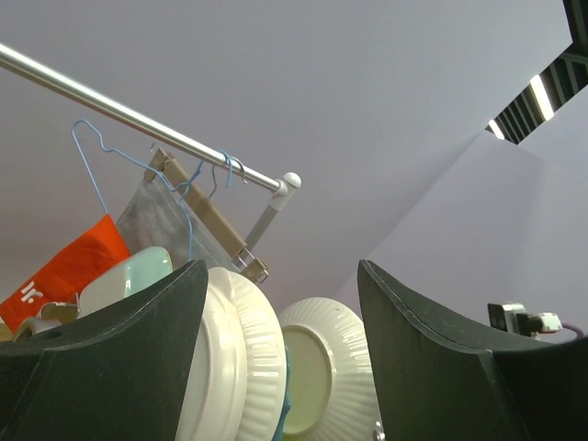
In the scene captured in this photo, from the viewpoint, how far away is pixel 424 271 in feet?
3.191

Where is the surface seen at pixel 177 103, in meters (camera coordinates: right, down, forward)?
(-0.210, -0.215, 0.632)

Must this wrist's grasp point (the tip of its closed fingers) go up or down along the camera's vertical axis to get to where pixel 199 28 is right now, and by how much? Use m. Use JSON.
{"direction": "up", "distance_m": 0.337}

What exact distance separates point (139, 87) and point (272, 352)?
0.507 meters

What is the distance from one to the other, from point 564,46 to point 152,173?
1069 millimetres

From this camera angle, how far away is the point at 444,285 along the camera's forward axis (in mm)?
925

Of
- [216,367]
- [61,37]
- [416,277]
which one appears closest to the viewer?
[216,367]

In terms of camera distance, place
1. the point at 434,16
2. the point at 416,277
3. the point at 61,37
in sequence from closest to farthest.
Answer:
1. the point at 61,37
2. the point at 434,16
3. the point at 416,277

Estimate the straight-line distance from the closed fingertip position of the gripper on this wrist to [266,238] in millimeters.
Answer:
757

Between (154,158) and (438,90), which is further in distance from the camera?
(438,90)

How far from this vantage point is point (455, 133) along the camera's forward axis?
0.958 metres

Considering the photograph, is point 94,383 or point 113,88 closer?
point 94,383

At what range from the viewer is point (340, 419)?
0.387 metres

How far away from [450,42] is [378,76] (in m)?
0.187

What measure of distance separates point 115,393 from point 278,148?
0.717 metres

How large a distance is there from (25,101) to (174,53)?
23.6 centimetres

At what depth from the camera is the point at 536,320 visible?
1.181 feet

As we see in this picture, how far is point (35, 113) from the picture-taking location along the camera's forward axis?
0.555m

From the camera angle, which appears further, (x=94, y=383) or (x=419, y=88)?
(x=419, y=88)

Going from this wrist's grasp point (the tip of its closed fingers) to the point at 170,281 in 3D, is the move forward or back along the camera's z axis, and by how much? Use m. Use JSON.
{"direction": "back", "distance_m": 0.029}

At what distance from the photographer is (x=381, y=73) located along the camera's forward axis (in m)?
0.759

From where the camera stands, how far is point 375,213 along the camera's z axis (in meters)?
1.015

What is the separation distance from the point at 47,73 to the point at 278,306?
0.865 m

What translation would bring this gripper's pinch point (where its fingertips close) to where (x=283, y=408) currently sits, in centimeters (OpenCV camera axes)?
(-0.4, 13.1, 14.3)

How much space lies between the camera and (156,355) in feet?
0.325

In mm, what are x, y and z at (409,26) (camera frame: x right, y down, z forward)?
(228, -401, 720)

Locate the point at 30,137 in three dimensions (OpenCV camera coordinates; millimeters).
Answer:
(-427, -141, 571)
